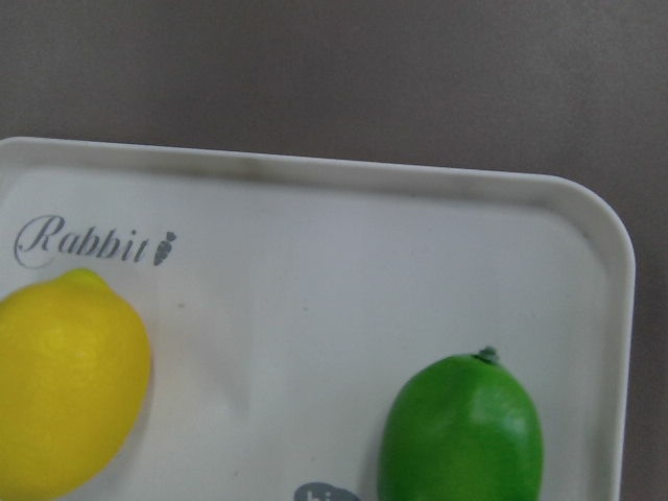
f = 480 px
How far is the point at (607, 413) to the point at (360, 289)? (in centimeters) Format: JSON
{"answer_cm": 10.4}

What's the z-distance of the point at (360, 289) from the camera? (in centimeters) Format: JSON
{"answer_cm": 20.7}

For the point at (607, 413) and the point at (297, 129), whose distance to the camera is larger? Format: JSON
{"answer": "point at (297, 129)"}

